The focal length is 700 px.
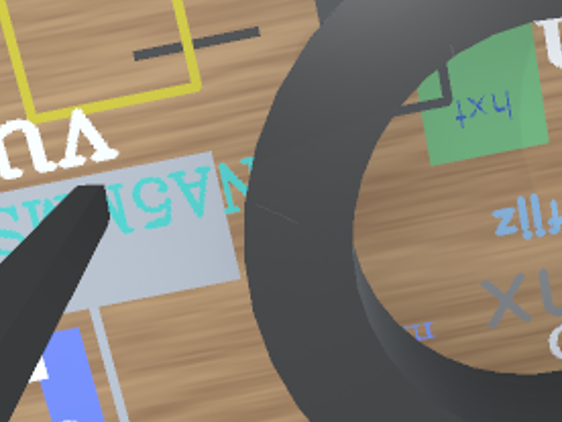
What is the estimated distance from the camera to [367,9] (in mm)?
109

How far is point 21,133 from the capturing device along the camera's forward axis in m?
0.144

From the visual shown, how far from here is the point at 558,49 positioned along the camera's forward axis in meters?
0.132

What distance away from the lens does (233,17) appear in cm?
13.4

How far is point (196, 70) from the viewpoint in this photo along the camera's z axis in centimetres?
13.8

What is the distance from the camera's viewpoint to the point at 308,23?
0.134 meters
